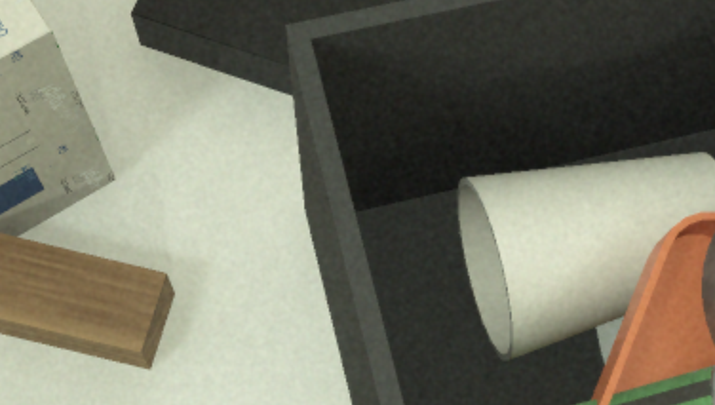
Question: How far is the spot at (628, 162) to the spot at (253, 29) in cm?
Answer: about 23.2 cm

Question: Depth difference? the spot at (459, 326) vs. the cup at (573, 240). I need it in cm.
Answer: about 15.0 cm

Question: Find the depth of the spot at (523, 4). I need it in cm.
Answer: about 60.7 cm

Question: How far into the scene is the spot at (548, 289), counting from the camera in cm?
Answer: about 62.4 cm

